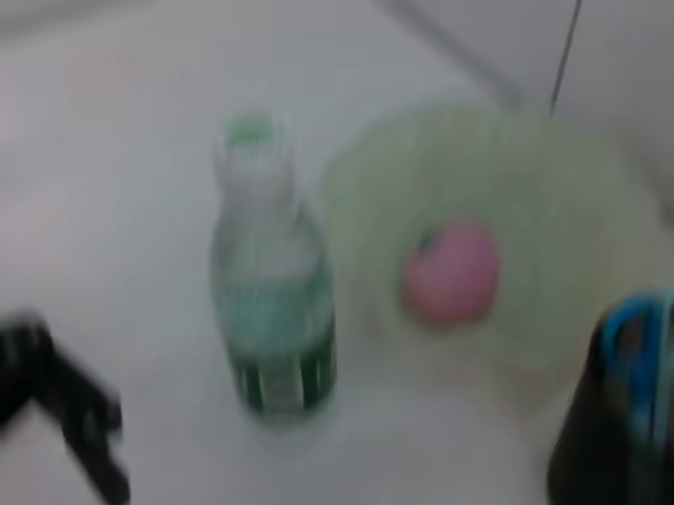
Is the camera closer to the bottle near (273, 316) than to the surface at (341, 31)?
yes
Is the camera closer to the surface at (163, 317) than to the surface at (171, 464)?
no
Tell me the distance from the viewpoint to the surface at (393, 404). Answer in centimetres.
Close to 39.5 cm.
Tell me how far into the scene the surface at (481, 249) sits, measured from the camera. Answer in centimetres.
Depth: 41.6 cm.
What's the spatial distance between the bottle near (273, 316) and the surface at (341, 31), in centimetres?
I'd say 49.3 cm.
